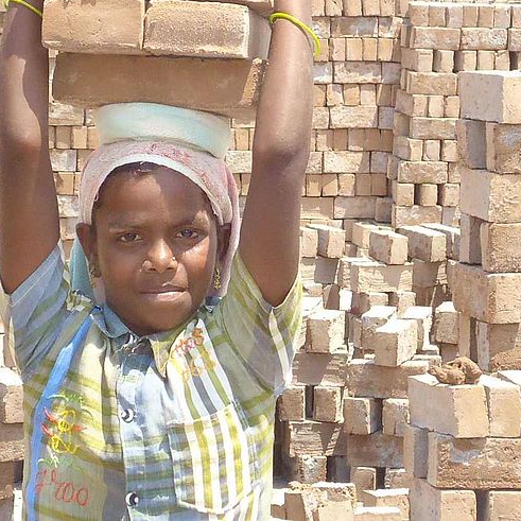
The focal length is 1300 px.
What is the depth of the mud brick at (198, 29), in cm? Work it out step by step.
Edge pixels: (144, 24), (270, 32)
Actual size ~ 25.7 cm
Size in the image = sqrt((270 - 144)**2 + (32 - 24)**2) = 126 px
Depth = focal length * actual size / size in the image = 1300 * 25.7 / 126 = 265.2 cm
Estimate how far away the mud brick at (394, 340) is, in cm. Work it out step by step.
Edge pixels: (396, 318), (396, 367)
Actual size ~ 24.3 cm
Size in the image = 367 - 318 = 49 px
Depth = focal length * actual size / size in the image = 1300 * 24.3 / 49 = 644.7 cm
